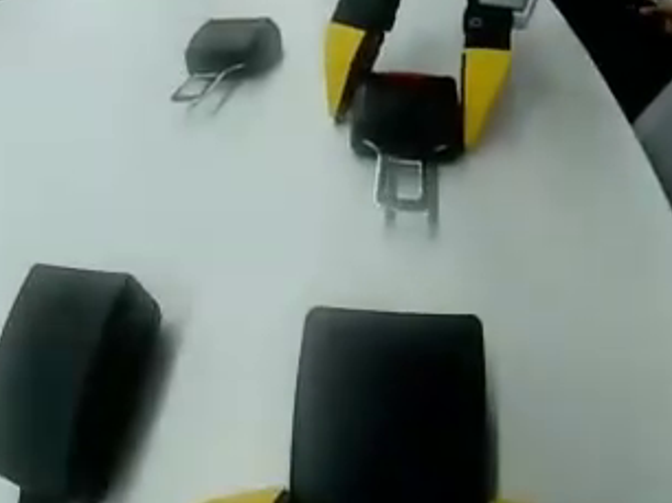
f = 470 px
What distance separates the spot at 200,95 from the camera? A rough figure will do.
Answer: 0.25 metres
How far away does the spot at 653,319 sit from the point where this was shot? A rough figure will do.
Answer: 0.15 metres
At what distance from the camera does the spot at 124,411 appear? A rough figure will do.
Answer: 0.14 metres
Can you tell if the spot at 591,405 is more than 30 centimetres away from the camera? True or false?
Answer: false
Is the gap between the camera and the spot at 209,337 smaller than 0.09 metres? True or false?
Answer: false
